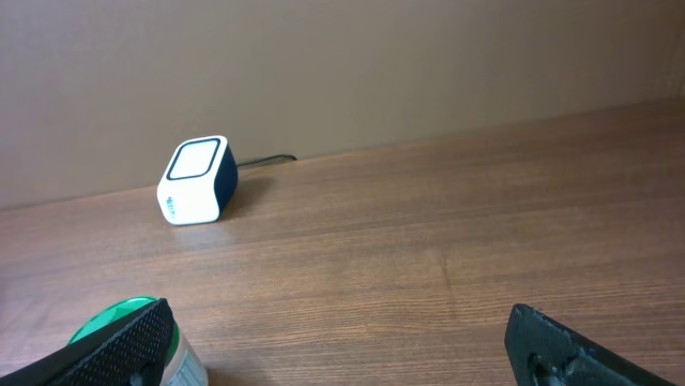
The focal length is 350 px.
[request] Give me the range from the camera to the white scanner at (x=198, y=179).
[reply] 19.0 in.
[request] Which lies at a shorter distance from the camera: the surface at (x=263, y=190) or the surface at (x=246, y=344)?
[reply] The surface at (x=246, y=344).
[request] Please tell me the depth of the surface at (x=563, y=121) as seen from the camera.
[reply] 21.9 in.
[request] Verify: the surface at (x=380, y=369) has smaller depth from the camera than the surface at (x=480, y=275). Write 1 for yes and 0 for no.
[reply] 1
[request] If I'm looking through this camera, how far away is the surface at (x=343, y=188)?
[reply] 20.0 in.
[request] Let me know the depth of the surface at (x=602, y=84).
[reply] 21.6 in.
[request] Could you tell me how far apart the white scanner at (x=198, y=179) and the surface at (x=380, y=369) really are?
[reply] 13.9 in.
